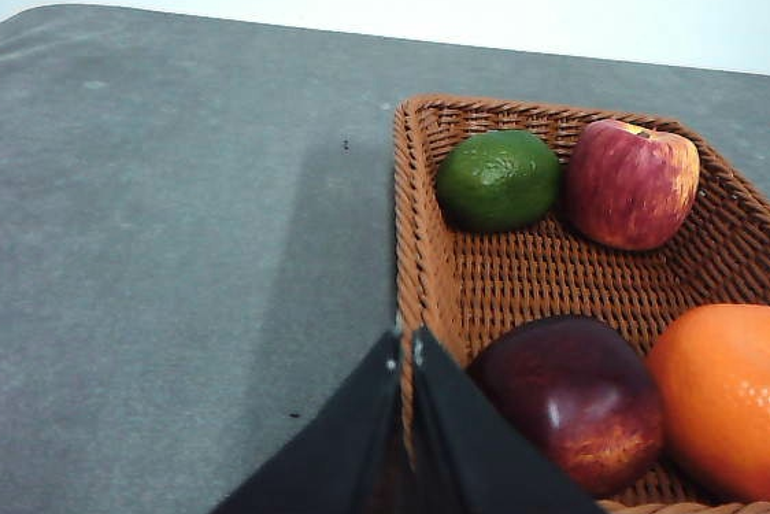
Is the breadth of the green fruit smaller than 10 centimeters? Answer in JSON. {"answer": true}
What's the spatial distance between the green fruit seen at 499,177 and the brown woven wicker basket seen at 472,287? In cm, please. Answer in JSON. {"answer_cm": 6.2}
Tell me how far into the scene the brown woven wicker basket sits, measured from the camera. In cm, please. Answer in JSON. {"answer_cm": 32.4}
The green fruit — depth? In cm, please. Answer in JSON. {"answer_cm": 33.9}
